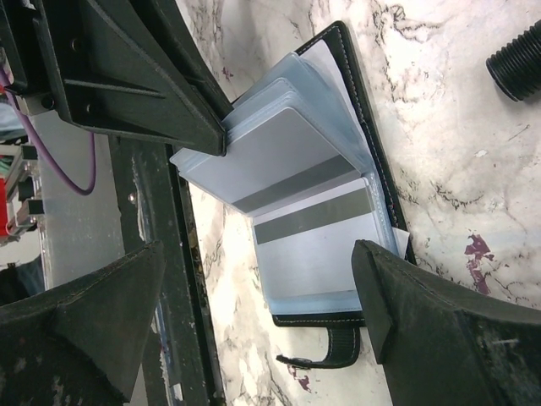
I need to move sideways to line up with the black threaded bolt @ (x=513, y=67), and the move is 8.8 cm to the right.
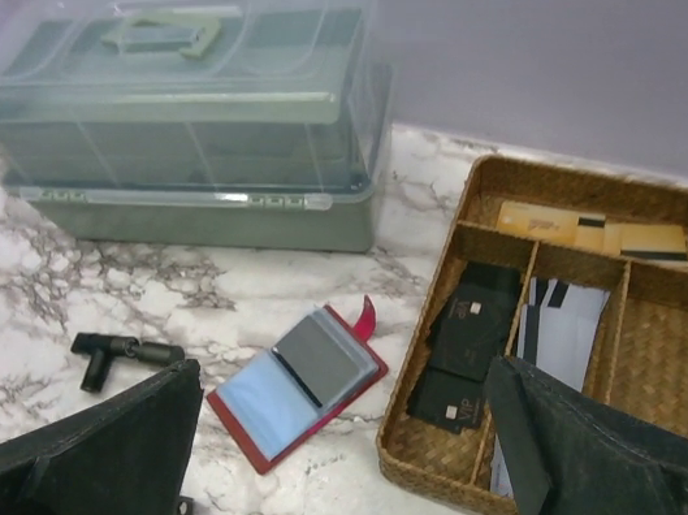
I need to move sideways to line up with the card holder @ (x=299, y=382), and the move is 6.0 cm to the left.
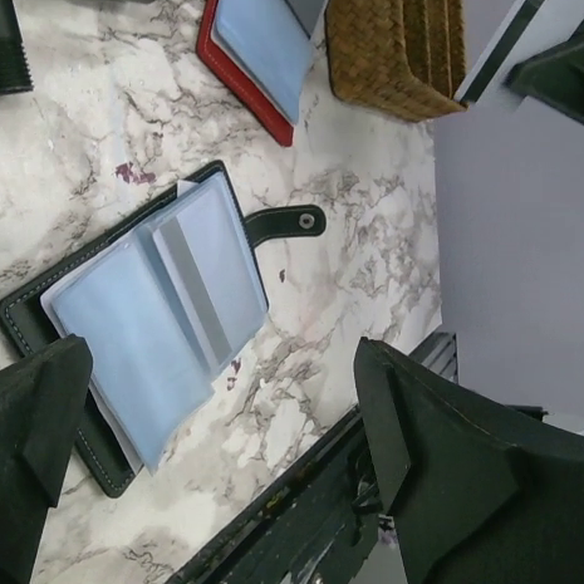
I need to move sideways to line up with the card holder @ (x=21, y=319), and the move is 7.5 cm to the left.
